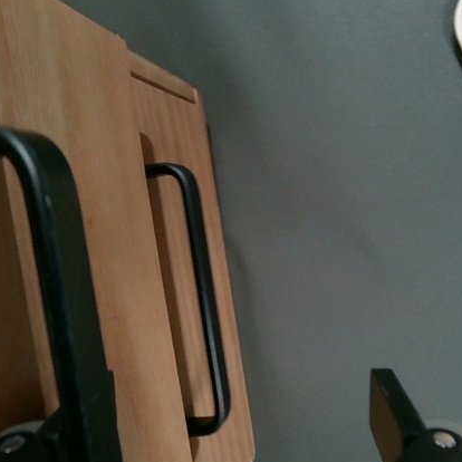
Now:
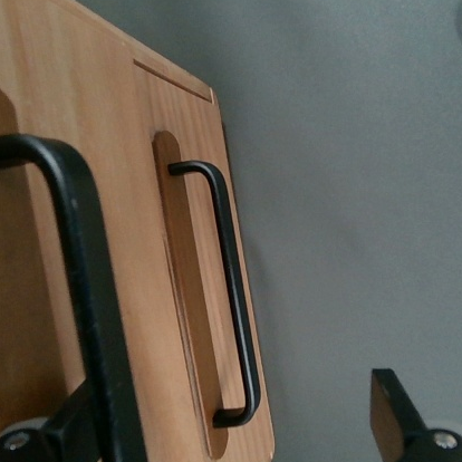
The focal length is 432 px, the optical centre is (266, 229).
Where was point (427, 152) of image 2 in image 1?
[413, 157]
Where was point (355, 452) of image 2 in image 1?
[336, 461]
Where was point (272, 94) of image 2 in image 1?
[257, 95]
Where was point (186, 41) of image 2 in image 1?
[172, 41]
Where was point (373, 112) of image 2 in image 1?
[358, 115]
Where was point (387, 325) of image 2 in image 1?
[370, 333]
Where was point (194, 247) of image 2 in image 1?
[166, 251]
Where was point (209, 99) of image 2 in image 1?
[192, 100]
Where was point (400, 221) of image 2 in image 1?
[384, 227]
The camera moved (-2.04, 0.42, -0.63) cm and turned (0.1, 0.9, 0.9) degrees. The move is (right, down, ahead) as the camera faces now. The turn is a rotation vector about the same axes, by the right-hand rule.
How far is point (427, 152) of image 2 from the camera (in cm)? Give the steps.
In image 1: (413, 157)
Lens distortion: small
With the camera's turn undone = (413, 157) rotated by (-0.1, -0.9, -0.9) degrees = (404, 156)
Disparity in x = 404 - 427 = -23 px
Pixels from centre = 404 - 266 = 138 px
Depth = (focal length · move right - pixels from centre · move ahead) / disparity = (432 · (-2.04) - 138 · (-0.63)) / (-23) = (-881.28 - (-86.94)) / (-23) = -794.34 / (-23) = 34.5 cm
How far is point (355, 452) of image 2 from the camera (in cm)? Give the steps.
In image 1: (336, 461)
Lens distortion: small
With the camera's turn undone = (336, 461) rotated by (-0.1, -0.9, -0.9) degrees = (333, 460)
Disparity in x = 333 - 355 = -22 px
Pixels from centre = 333 - 266 = 67 px
Depth = (focal length · move right - pixels from centre · move ahead) / disparity = (432 · (-2.04) - 67 · (-0.63)) / (-22) = (-881.28 - (-42.21)) / (-22) = -839.07 / (-22) = 38.1 cm
